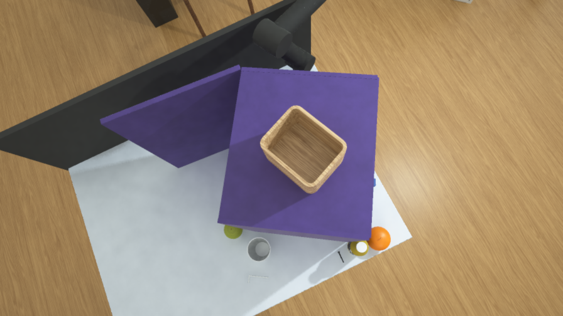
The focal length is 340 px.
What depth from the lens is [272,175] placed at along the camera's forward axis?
2.434 ft

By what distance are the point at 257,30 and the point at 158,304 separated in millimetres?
949

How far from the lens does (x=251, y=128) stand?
30.45 inches

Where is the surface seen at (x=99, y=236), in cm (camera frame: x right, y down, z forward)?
(-66.3, 28.5, 124.3)

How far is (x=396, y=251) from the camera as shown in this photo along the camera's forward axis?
6.471ft

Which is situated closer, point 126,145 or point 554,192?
point 126,145

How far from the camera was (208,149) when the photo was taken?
1.22 meters

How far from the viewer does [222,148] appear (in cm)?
126.1

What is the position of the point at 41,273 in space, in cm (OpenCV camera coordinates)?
(-149.3, 71.8, 212.5)

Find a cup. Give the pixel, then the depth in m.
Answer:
(258, 249), 1.177 m

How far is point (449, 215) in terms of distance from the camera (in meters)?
2.00

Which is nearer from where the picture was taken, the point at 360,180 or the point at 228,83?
the point at 360,180

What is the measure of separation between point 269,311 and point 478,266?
3.962 feet

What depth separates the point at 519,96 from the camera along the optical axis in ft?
7.00

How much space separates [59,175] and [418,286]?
2.36 meters

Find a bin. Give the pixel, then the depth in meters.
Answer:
[303, 148], 0.747 meters

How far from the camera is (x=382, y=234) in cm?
109.1

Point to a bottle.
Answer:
[358,247]

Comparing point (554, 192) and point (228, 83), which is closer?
point (228, 83)

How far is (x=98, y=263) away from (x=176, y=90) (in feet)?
2.58
